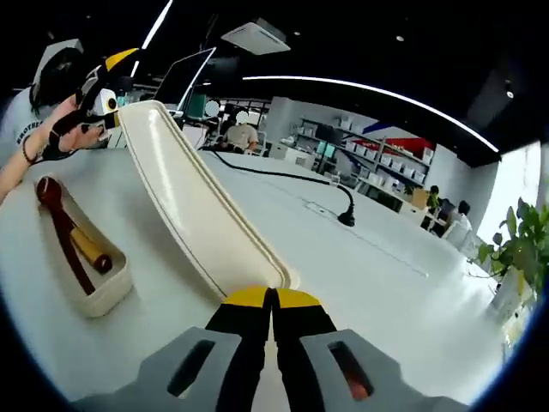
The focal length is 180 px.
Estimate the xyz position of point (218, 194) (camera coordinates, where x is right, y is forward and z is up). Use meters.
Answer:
(-0.043, 0.140, 0.009)

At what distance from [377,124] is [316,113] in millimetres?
1961

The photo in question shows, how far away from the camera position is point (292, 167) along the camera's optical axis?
85.5 centimetres

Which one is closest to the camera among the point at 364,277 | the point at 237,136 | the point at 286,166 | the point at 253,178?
the point at 364,277

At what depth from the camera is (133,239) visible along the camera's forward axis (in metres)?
0.129

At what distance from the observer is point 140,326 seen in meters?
0.067

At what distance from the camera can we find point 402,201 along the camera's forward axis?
6.994 ft

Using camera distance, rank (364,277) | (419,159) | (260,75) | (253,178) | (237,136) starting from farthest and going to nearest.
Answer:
(260,75), (419,159), (237,136), (253,178), (364,277)

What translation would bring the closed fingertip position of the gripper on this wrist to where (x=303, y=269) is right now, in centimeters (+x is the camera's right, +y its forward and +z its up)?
(2.1, 4.9, -1.1)

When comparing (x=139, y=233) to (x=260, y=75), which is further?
(x=260, y=75)

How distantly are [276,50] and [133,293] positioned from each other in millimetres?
3809

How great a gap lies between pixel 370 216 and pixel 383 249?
0.207m

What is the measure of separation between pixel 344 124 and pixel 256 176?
208.03 inches

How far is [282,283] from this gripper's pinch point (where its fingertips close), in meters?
0.008

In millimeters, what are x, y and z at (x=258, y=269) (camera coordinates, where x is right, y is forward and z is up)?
(-10, 129, -48)

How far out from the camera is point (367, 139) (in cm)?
436.9

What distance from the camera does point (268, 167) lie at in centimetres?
65.4

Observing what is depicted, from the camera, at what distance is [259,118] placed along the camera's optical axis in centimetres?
556.4

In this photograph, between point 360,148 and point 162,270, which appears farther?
point 360,148

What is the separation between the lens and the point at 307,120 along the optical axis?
521.8cm

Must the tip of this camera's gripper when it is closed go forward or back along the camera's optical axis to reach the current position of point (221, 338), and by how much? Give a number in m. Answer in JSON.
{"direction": "back", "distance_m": 0.075}

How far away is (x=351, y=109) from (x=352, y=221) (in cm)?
560.8

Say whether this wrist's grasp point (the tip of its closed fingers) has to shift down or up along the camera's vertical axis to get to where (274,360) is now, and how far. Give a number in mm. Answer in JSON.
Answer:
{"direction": "down", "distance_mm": 39}

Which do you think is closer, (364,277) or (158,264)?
(158,264)

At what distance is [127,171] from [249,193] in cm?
24.6

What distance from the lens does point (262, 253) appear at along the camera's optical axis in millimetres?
135

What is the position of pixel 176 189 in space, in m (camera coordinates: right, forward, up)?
(-0.075, 0.128, 0.013)
